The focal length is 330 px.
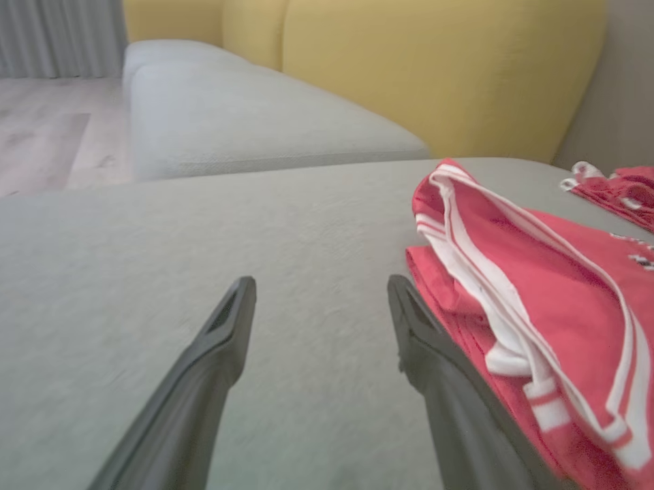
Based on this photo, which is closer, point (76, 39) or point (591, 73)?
point (591, 73)

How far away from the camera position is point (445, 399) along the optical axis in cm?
6.8

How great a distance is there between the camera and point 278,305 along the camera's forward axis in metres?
0.183

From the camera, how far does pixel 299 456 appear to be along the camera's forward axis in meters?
0.123

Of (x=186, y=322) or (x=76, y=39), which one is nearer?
(x=186, y=322)

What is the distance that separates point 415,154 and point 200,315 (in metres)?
0.610

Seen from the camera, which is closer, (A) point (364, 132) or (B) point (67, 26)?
(A) point (364, 132)

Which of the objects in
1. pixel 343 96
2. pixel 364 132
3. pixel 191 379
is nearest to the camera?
pixel 191 379

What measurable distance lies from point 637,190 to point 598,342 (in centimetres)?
32.8

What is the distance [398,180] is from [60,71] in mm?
3474

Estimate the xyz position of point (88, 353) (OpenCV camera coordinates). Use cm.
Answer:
(-10.9, 5.0, 14.6)

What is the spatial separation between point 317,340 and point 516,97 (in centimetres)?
70.2

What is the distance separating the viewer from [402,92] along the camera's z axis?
0.840 meters

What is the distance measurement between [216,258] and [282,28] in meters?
1.552

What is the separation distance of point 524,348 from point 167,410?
0.153 m

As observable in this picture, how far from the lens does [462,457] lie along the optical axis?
0.194ft

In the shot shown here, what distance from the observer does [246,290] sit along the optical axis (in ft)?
0.316

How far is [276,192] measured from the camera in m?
0.308

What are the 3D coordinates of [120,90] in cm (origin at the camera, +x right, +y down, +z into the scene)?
(-150.3, -113.4, 241.2)

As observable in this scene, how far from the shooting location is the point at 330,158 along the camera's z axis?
59.4cm

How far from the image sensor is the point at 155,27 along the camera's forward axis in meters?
2.184

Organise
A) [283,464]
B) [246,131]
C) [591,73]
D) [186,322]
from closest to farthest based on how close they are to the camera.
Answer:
[283,464] < [186,322] < [246,131] < [591,73]

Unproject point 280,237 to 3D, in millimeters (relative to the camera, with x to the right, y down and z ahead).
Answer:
(-34, -5, 240)
